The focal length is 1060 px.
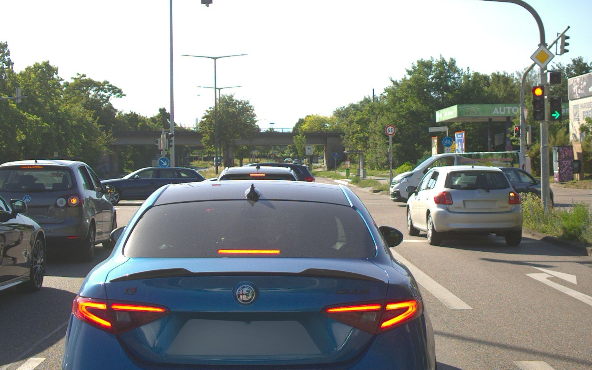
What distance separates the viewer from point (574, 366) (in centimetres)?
815

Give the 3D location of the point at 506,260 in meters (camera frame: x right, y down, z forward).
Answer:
(3.50, 1.29, 17.40)

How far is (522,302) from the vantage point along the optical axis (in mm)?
12000

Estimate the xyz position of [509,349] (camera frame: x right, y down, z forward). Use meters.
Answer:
(1.80, 1.40, 8.83)

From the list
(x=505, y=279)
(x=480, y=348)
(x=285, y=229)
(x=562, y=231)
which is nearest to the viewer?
(x=285, y=229)

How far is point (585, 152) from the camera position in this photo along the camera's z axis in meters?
56.1

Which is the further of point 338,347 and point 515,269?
point 515,269

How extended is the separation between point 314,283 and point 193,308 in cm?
54

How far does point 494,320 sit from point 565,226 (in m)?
11.2

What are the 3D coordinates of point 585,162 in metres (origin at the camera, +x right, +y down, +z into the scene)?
(15.27, -0.99, 55.25)

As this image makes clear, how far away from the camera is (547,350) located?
346 inches

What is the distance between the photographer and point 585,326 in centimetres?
1031

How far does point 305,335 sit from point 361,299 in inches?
11.5

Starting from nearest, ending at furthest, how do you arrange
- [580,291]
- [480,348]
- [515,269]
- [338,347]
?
1. [338,347]
2. [480,348]
3. [580,291]
4. [515,269]

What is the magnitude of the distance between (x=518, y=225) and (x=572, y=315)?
330 inches

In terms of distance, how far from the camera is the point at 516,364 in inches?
322

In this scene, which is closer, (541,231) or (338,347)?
(338,347)

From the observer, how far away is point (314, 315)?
15.0 ft

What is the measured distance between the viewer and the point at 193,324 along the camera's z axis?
4.60 m

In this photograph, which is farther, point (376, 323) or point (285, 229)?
point (285, 229)

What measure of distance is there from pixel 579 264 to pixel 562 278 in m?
2.31

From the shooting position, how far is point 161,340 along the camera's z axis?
180 inches

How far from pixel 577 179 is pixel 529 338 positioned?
157 ft
